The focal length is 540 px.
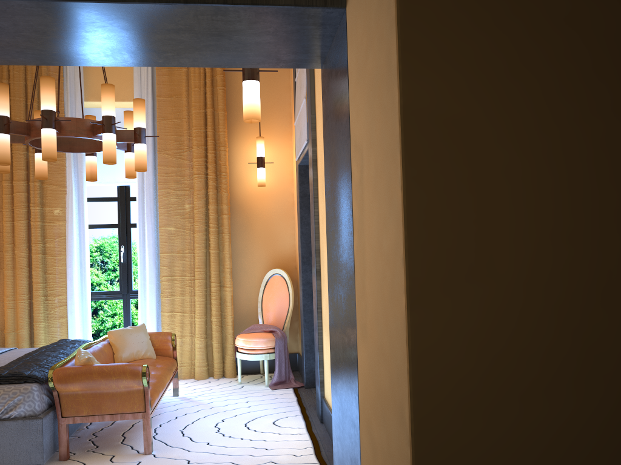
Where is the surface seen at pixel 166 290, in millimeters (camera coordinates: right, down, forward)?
(-1523, 499, 5684)

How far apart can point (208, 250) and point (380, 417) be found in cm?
448

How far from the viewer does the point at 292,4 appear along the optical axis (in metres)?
1.75

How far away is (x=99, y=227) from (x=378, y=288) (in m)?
5.21

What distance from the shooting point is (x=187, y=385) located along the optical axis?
5382mm

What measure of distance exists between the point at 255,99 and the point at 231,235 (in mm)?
3348

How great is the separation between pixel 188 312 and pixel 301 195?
69.7 inches

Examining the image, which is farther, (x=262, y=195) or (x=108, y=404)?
(x=262, y=195)

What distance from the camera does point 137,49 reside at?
2.06m

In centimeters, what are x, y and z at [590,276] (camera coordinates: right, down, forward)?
(66, 8, 126)

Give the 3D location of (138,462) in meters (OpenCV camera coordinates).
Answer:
(-1.09, 1.39, 3.41)

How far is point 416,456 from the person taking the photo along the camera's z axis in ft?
3.94

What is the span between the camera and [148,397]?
3550 mm

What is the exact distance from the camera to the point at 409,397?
1.21 m

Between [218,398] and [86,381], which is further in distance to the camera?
[218,398]

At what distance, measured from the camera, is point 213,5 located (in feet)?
5.65

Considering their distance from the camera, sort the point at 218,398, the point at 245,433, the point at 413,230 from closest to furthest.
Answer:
the point at 413,230 < the point at 245,433 < the point at 218,398

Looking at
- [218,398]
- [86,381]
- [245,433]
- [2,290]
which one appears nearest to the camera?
[86,381]

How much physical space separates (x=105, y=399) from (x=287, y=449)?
48.7 inches

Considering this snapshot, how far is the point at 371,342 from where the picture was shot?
5.10ft

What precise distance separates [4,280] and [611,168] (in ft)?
18.5

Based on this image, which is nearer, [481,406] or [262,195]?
[481,406]

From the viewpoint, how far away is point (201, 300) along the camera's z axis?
5.64 m
